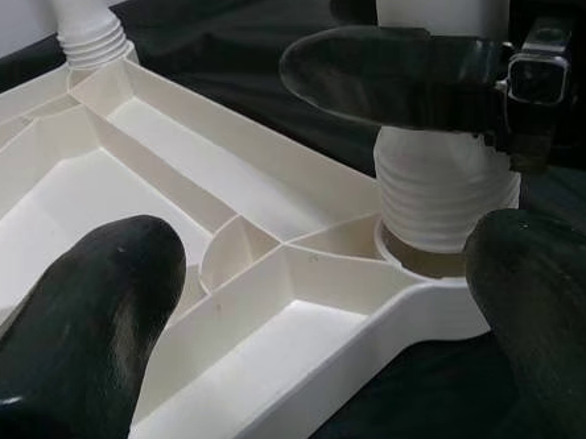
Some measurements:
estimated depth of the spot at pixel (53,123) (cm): 33
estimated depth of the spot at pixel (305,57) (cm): 13
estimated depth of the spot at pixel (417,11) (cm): 12
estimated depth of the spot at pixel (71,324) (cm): 6
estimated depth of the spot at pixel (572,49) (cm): 11
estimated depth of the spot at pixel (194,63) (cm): 43
